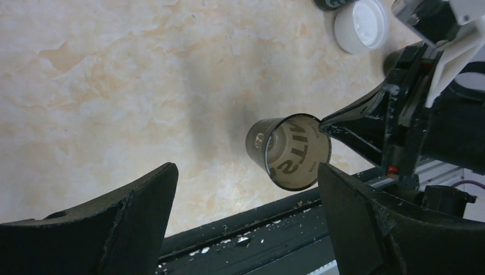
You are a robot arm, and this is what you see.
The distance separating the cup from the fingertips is 8 inches.
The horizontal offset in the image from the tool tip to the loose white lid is 8 inches right.
